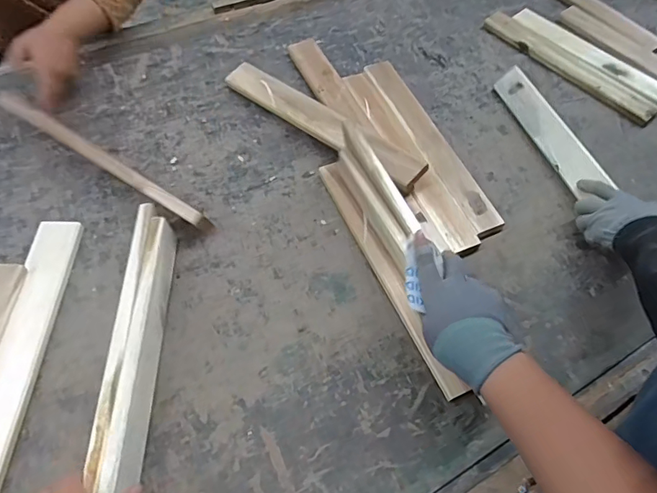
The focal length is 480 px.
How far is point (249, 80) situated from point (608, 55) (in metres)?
0.684

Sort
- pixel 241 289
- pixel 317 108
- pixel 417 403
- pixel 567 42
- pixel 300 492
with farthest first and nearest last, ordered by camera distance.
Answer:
pixel 567 42
pixel 317 108
pixel 241 289
pixel 417 403
pixel 300 492

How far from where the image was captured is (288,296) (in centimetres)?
61.1

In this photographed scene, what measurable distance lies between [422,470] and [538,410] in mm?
161

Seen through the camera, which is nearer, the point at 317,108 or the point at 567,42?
the point at 317,108

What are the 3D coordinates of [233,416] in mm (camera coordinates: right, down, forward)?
(-102, 185, 530)

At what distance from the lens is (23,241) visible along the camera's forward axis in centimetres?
64.4

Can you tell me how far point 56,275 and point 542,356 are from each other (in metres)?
0.597

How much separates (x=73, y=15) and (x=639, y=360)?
91.4 cm

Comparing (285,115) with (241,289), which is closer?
(241,289)

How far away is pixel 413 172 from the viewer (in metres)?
0.648

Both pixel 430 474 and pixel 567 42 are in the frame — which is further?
pixel 567 42

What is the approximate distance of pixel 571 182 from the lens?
0.699 meters

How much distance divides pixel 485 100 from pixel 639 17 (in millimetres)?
518

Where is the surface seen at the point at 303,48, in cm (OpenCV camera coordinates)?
(-4.2, -34.4, 83.8)

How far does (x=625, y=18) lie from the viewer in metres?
0.981

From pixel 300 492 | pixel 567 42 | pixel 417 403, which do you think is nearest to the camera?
pixel 300 492

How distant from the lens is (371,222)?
25.42 inches

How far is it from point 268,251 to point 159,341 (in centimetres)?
17.2

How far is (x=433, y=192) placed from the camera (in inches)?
26.49

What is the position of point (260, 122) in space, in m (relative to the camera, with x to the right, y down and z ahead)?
(-0.106, -0.196, 0.768)

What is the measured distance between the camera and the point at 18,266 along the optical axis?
0.596m

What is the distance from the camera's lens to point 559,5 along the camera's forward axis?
984 mm
